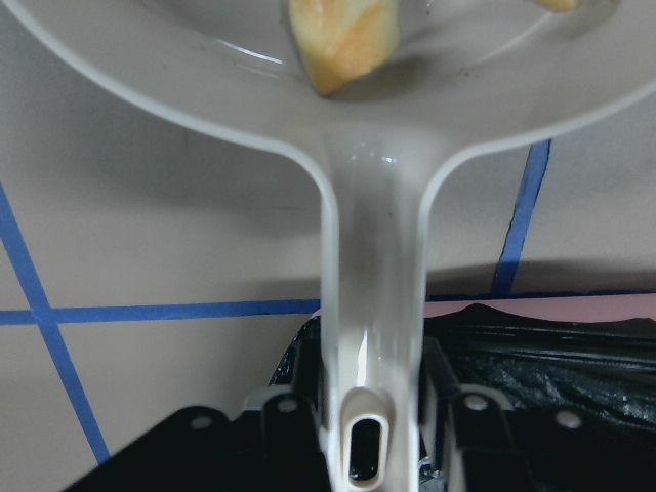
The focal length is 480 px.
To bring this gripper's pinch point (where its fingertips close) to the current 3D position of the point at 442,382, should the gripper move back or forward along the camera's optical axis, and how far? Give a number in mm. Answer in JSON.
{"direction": "back", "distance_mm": 36}

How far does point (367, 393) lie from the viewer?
150mm

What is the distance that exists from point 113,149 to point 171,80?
0.276 ft

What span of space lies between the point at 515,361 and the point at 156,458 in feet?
0.519

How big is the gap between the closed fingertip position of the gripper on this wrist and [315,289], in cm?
9.4

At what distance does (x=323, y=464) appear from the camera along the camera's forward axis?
81 millimetres

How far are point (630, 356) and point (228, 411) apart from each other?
0.723ft

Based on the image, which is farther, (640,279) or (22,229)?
(640,279)

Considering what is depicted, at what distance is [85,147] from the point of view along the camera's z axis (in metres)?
0.199

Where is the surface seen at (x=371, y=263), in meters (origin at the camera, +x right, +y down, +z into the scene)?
(0.011, 0.006, 0.147)

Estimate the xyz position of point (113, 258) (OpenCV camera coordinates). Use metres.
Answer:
(-0.107, 0.007, 0.229)

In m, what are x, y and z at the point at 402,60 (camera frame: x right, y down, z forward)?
(0.024, -0.066, 0.173)

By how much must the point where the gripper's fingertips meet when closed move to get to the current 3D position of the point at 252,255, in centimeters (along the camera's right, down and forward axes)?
(-5.3, -3.3, 7.6)

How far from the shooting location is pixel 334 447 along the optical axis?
0.482 feet

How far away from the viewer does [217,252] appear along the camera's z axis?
23.2 centimetres

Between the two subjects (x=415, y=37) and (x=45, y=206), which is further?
(x=45, y=206)

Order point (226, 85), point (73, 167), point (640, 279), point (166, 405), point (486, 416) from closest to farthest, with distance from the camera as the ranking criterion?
1. point (486, 416)
2. point (226, 85)
3. point (73, 167)
4. point (640, 279)
5. point (166, 405)

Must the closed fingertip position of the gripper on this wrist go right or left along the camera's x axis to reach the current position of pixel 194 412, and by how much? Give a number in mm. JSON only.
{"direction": "left", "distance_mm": 42}

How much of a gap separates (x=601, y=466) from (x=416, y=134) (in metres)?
0.094

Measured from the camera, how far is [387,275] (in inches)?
5.75

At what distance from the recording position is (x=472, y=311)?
24.4cm

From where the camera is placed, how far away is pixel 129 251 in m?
0.228

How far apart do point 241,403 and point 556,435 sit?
225mm

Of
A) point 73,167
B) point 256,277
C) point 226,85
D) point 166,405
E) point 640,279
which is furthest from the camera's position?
point 166,405

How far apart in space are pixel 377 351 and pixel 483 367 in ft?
0.250

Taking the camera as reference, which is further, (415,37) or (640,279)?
(640,279)

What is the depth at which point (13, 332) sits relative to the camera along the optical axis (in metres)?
0.248
